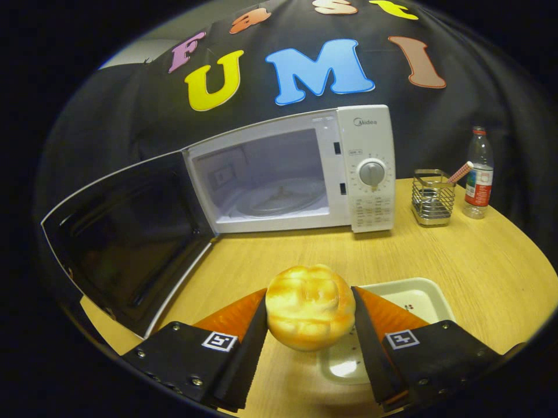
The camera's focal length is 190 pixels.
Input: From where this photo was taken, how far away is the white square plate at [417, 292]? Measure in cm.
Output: 16.0 cm.
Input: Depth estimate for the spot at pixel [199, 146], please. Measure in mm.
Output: 338 mm.
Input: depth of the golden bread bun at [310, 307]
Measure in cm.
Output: 9.9 cm.
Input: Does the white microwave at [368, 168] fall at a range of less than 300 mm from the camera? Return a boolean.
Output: True
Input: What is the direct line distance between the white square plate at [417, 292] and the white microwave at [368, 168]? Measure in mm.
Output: 205 mm.
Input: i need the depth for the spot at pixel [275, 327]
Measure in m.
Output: 0.097 m.
